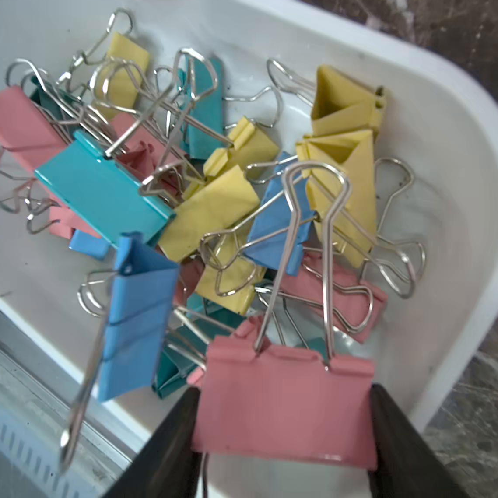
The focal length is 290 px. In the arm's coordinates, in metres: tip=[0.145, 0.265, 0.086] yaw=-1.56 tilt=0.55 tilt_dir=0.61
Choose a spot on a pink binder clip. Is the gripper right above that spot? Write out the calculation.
Pink binder clip: at (285, 419)
Where the gripper would land: (281, 404)
Gap right in the picture: about 0.006 m
Gap up in the picture: about 0.005 m (as if seen from straight overhead; perspective puts the point's pixel below the landing spot)
Picture right, in the arm's axes = (cos(yaw), sin(yaw)) = (cos(-1.56), sin(-1.56)) = (0.011, -1.000)
Picture up, in the arm's axes = (-sin(yaw), cos(yaw)) = (1.000, 0.011)
Move = gap right * picture right + gap up * picture up = 0.006 * (0.011, -1.000) + 0.005 * (1.000, 0.011) = (0.005, -0.006) m
New position = tip + move = (0.145, 0.265) + (0.005, -0.006) = (0.150, 0.259) m
Distance to move = sqrt(0.005^2 + (-0.006)^2) = 0.008 m
Lined up (within 0.02 m)? 0.008 < 0.02, so yes
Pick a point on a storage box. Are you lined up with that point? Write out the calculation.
Storage box: at (490, 164)
Where the gripper would land: (281, 404)
Gap right in the picture: about 0.058 m
Gap up in the picture: about 0.069 m
Picture right, in the arm's axes = (cos(yaw), sin(yaw)) = (cos(-1.56), sin(-1.56)) = (0.011, -1.000)
Picture up, in the arm's axes = (-sin(yaw), cos(yaw)) = (1.000, 0.011)
Move = gap right * picture right + gap up * picture up = 0.058 * (0.011, -1.000) + 0.069 * (1.000, 0.011) = (0.070, -0.057) m
New position = tip + move = (0.145, 0.265) + (0.070, -0.057) = (0.215, 0.208) m
Distance to move = sqrt(0.070^2 + (-0.057)^2) = 0.090 m
Lined up (within 0.02 m)? 0.090 >= 0.02, so no
